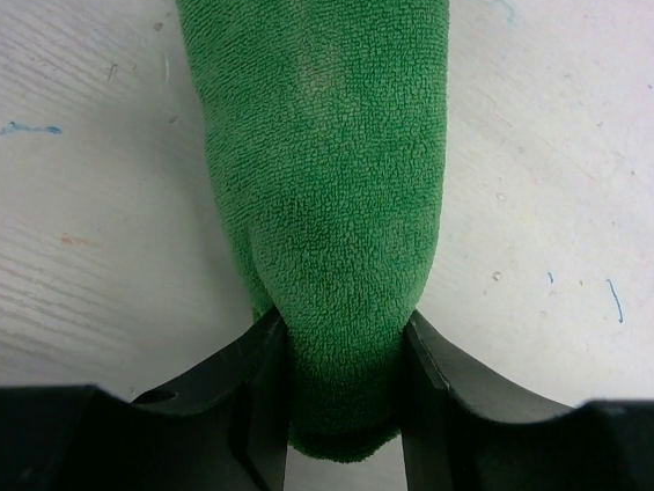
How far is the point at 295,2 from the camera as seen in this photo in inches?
4.56

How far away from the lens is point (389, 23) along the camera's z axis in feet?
0.38

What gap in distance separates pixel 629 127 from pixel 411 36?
0.17 m

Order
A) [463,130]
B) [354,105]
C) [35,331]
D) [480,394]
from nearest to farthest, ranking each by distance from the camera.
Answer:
[480,394] < [354,105] < [35,331] < [463,130]

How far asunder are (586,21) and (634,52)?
0.04 m

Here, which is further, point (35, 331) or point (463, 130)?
point (463, 130)

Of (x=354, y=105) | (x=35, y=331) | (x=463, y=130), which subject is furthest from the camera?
(x=463, y=130)

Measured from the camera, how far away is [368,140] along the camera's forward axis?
0.11 metres

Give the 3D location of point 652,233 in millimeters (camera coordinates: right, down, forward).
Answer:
(173, -7, 232)

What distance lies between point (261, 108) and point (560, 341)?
178mm

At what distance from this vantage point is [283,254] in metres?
0.12

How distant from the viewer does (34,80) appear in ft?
0.49

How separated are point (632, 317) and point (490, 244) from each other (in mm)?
97

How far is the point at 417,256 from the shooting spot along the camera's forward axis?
118 mm

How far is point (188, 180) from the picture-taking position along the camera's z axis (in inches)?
6.37

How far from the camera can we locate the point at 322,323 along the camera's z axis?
0.12 m

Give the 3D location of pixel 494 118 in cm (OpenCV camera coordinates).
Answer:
(7.6, -5.7, 20.2)

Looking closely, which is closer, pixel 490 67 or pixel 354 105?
pixel 354 105

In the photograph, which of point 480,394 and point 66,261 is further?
point 66,261

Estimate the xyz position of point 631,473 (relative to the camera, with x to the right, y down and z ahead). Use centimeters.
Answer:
(2.1, 1.6, 3.0)

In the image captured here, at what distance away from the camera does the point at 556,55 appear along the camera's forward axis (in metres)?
0.21

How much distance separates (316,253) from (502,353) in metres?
0.13

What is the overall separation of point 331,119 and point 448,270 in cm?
10.2
